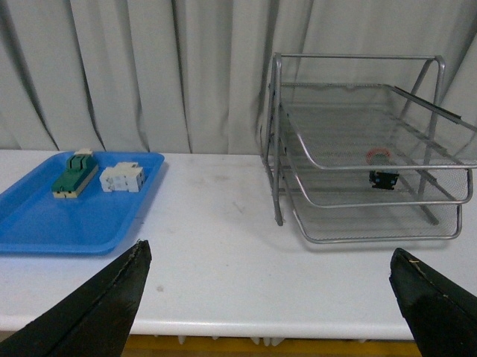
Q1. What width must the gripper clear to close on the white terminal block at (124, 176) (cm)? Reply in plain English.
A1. A gripper closing on the white terminal block at (124, 176) needs an opening of about 8.2 cm.

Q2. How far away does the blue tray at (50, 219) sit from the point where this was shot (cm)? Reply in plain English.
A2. Seen from the camera, the blue tray at (50, 219) lies at a depth of 52.0 cm.

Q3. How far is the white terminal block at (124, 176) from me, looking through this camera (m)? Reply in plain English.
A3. The white terminal block at (124, 176) lies at roughly 0.567 m from the camera.

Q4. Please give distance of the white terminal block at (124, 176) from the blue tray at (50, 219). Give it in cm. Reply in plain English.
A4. The distance from the white terminal block at (124, 176) to the blue tray at (50, 219) is 14.6 cm.

